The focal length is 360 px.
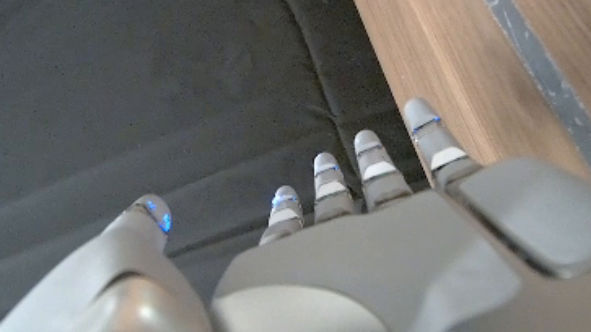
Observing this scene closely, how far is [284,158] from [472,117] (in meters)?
0.288

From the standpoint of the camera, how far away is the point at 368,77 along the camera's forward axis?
0.545m

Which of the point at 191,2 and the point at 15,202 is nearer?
the point at 15,202

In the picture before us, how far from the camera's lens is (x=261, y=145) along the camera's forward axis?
20.96 inches

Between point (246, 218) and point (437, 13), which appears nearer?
point (437, 13)

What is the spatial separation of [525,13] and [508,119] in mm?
65

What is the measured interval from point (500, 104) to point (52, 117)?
2.221 feet

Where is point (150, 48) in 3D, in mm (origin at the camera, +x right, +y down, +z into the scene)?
(-263, -197, 626)

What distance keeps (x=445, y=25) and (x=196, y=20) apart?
0.488 m

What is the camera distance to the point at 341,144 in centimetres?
51.8

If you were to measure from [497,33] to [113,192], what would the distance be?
52.5cm

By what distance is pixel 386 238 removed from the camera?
6.6 centimetres

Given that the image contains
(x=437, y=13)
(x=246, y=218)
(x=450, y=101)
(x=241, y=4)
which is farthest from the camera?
(x=241, y=4)

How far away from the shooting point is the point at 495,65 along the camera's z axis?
22.2 centimetres

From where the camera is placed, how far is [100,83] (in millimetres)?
619

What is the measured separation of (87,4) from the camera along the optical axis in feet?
2.295

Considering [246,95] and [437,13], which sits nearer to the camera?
[437,13]

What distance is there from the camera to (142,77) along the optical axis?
607mm

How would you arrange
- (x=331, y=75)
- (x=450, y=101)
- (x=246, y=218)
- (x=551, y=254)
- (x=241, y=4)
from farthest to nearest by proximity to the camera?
(x=241, y=4) → (x=331, y=75) → (x=246, y=218) → (x=450, y=101) → (x=551, y=254)

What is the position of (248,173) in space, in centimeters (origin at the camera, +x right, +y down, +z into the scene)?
(-6.9, 0.8, 52.1)

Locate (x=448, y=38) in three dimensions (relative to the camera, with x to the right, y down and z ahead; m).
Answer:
(0.113, -0.088, 0.269)

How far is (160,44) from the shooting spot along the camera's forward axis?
0.624m

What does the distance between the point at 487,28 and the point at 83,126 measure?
60.7 cm
